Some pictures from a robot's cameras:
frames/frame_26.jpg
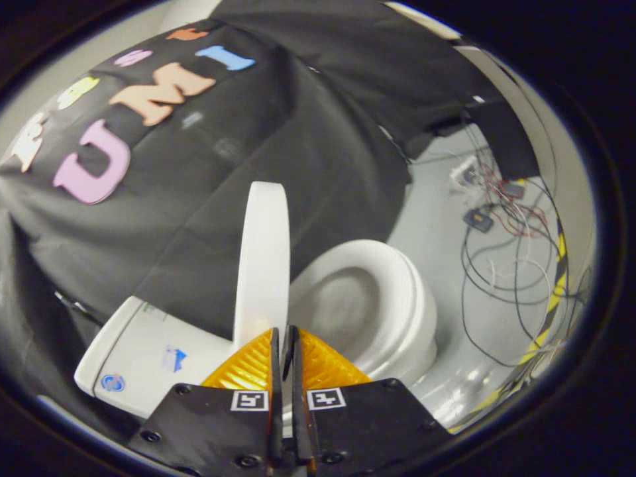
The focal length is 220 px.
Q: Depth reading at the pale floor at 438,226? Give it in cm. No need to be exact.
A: approx. 77 cm
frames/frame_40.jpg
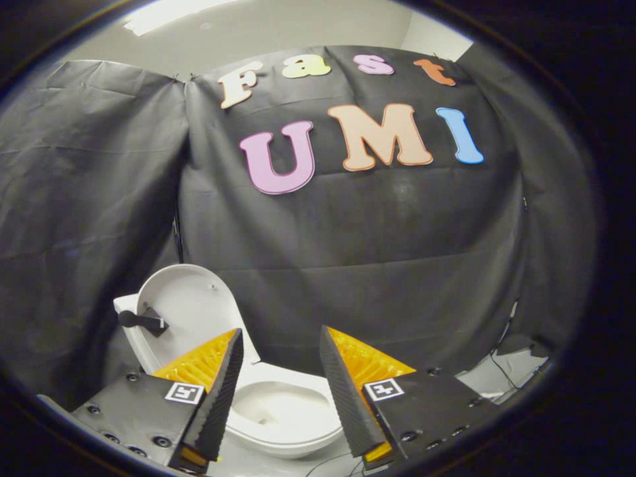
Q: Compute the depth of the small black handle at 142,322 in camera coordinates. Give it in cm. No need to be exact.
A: approx. 33 cm
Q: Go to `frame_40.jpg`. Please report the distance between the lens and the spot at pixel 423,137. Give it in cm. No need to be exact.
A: approx. 66 cm
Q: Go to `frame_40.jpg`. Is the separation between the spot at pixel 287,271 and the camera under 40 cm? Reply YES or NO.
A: NO
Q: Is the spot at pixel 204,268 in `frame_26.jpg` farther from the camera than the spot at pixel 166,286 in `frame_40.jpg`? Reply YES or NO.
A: YES
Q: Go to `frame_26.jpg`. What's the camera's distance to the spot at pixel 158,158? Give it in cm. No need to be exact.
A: approx. 52 cm
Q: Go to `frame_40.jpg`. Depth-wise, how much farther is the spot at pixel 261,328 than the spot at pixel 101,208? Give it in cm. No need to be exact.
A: approx. 37 cm
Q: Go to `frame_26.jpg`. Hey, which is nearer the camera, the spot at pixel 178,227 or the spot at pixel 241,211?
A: the spot at pixel 178,227
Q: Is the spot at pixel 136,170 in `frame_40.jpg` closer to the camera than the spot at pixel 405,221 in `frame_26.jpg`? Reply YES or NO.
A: YES
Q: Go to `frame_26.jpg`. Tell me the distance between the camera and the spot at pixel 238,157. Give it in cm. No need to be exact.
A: approx. 68 cm
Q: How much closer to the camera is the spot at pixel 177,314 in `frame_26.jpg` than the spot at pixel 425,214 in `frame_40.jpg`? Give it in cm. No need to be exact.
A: 13 cm
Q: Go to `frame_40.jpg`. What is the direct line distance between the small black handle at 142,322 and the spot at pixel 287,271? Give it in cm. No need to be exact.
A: approx. 54 cm
